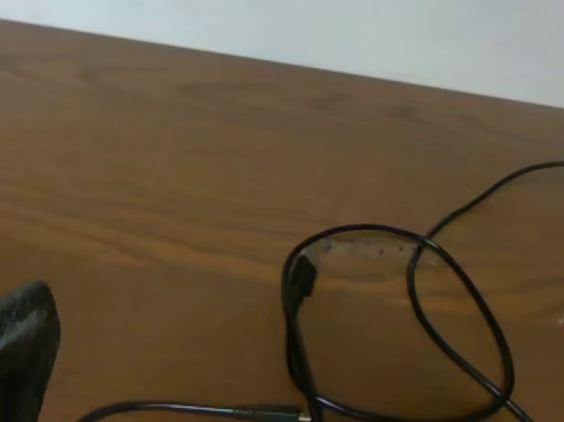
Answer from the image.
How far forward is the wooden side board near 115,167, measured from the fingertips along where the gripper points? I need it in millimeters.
286 mm
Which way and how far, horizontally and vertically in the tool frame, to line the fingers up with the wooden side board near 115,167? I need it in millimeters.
left 149 mm and down 109 mm
